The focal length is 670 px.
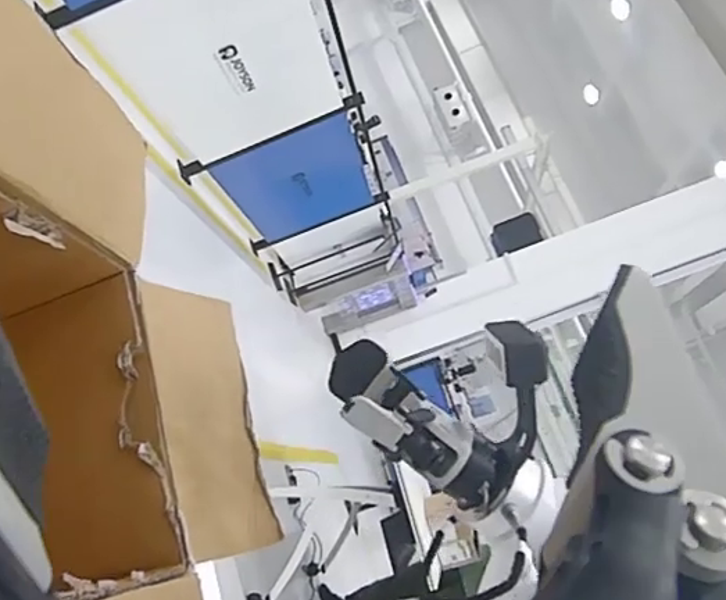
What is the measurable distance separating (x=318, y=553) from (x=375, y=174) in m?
2.25

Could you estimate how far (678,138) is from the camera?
6.13m

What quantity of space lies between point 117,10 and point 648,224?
429.3 cm

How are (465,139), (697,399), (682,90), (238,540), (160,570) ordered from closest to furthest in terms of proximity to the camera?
1. (697,399)
2. (160,570)
3. (238,540)
4. (682,90)
5. (465,139)

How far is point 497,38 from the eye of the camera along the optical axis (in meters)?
7.10

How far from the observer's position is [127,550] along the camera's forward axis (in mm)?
476

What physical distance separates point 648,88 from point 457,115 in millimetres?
1796

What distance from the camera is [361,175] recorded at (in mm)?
4203

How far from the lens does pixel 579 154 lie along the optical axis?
686.1 centimetres

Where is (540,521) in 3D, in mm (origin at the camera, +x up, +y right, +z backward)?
(-166, 133, -530)

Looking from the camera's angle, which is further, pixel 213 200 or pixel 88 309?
pixel 213 200

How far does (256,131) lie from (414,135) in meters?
3.63

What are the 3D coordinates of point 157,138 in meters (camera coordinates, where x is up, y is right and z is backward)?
(0.850, -1.073, -3.352)

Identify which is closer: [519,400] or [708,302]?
[519,400]

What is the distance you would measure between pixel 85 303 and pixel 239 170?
3.39 m

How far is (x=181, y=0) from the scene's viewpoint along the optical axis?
252.8 centimetres

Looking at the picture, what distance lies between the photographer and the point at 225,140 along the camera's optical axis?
3511 mm

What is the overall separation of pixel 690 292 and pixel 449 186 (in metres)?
2.53

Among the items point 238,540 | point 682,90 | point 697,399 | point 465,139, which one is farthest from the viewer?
point 465,139

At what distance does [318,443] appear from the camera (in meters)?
4.71

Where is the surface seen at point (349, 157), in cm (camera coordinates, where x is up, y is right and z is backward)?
(86.1, -7.7, -398.2)

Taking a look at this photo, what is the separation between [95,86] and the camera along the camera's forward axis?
470mm

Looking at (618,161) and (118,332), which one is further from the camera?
(618,161)
